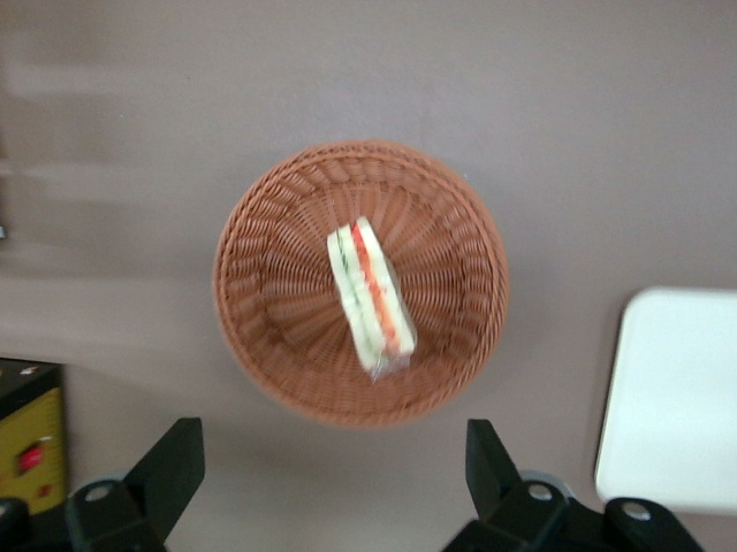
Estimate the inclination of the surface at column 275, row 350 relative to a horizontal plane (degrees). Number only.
55
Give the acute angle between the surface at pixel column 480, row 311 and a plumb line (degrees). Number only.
26
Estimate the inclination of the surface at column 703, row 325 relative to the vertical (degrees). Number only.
90
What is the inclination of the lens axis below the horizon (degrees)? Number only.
78
